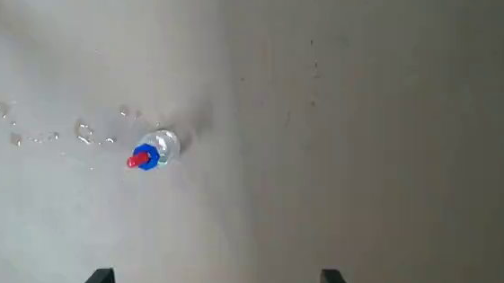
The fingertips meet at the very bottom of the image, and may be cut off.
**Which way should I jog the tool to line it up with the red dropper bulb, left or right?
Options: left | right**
left

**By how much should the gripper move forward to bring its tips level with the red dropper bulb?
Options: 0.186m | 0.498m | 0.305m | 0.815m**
0.305m

